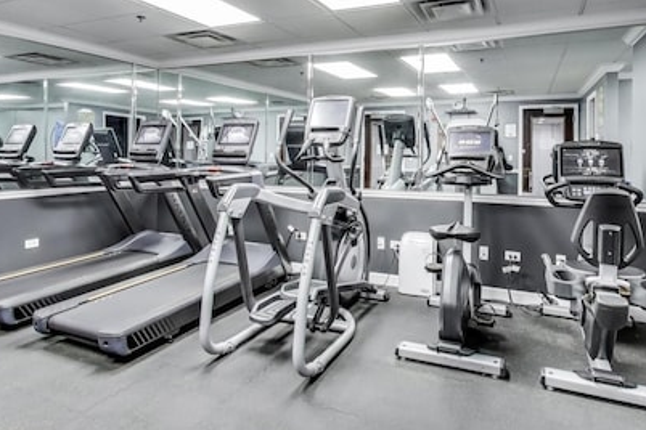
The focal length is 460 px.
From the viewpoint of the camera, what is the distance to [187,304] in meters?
3.59

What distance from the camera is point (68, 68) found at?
20.4ft

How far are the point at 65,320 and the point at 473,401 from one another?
108 inches

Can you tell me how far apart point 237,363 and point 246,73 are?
478 centimetres

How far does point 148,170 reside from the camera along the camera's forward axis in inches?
174

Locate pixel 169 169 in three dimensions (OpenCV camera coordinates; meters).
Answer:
(-1.57, -0.48, 4.55)

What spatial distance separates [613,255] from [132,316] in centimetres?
319

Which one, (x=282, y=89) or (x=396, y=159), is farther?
(x=282, y=89)

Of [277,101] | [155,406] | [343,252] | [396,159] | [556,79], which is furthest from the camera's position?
[277,101]

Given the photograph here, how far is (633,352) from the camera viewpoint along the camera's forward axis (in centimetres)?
354

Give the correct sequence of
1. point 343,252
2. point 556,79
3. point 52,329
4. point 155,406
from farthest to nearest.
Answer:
1. point 556,79
2. point 343,252
3. point 52,329
4. point 155,406

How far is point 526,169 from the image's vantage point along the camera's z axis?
923 cm

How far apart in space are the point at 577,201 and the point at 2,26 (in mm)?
5490

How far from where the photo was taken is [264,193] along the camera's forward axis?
10.4 ft

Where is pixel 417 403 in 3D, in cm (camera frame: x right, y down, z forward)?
(51, 104, 270)

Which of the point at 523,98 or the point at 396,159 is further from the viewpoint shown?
the point at 523,98

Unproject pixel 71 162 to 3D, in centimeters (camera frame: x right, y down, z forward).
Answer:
(-272, -57, 478)

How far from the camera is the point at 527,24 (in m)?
4.35

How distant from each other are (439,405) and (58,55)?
5.83 m

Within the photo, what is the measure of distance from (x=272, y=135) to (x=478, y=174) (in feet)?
20.0

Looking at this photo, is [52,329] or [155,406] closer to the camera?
[155,406]

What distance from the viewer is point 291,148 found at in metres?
4.91

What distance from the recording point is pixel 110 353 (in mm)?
3111
